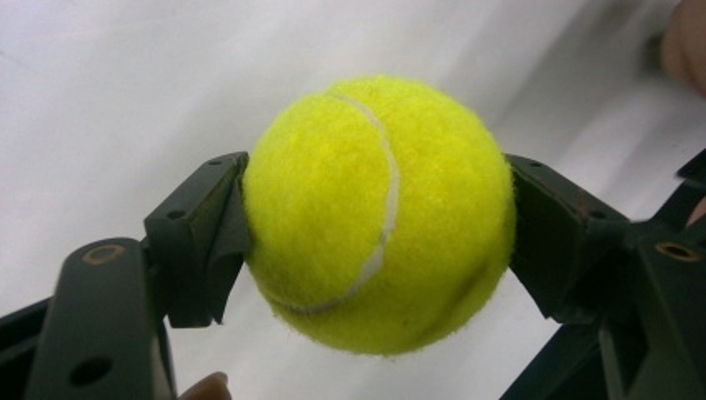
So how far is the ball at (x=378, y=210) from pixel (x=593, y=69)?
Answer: 6.5 inches
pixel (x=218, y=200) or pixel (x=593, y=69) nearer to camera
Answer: pixel (x=218, y=200)
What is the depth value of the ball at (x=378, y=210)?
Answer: 2.8 inches
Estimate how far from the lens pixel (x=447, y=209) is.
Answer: 2.8 inches
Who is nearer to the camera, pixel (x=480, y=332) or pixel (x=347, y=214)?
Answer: pixel (x=347, y=214)
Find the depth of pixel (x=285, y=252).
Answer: 3.0 inches
